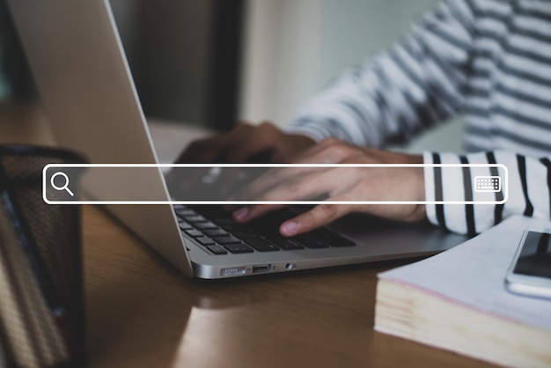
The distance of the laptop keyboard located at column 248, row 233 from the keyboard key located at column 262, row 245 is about 3.1 centimeters.
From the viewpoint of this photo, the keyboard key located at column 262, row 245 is 68.6 centimeters away.
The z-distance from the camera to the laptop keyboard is 71.4 centimeters.
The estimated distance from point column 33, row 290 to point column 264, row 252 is 21.6 centimeters.
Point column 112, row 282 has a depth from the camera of 64.7 centimeters.
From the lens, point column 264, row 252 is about 67.3 centimeters away.
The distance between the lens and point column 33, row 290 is 49.9 centimeters.
